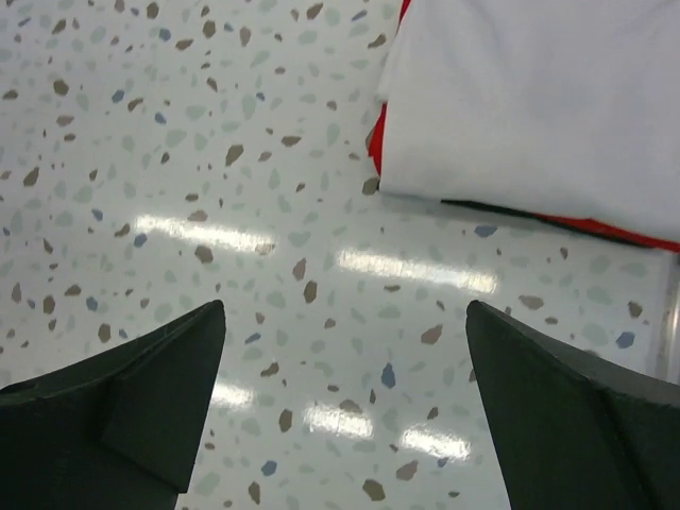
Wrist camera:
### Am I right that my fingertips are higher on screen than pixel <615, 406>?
Yes.

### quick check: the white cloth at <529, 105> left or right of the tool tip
Hmm, right.

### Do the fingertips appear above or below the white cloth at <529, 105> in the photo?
In the photo, the fingertips are below the white cloth at <529, 105>.

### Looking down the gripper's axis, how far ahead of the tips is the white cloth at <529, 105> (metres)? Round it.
0.20 metres along the approach axis.

